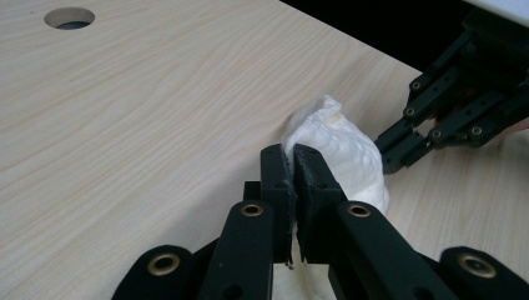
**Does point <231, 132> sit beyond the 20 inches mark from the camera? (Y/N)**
N

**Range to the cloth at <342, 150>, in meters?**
0.158

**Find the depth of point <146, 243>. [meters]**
0.179

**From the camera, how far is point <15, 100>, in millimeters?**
229

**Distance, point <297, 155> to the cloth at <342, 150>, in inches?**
2.2

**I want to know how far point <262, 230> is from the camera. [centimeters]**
6.5

